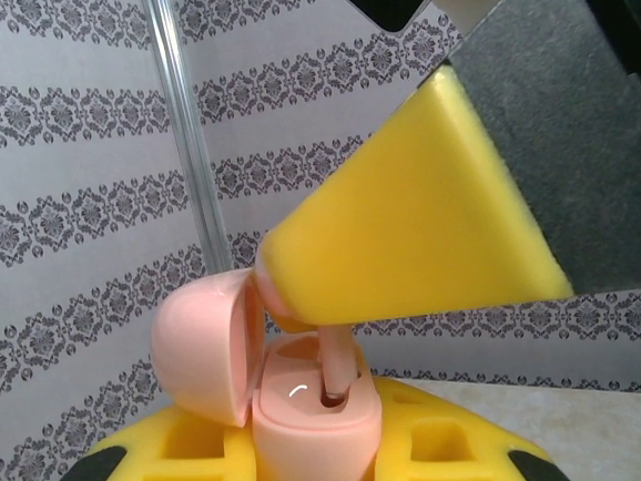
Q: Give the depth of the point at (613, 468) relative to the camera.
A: about 0.448 meters
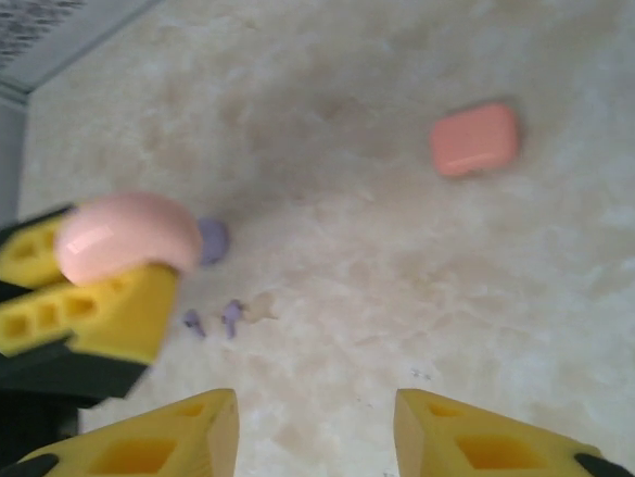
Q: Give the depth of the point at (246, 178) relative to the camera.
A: about 0.435 meters
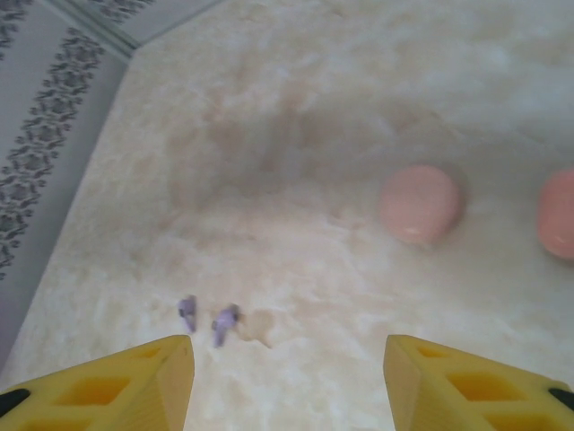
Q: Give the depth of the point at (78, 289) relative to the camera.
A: about 0.502 meters
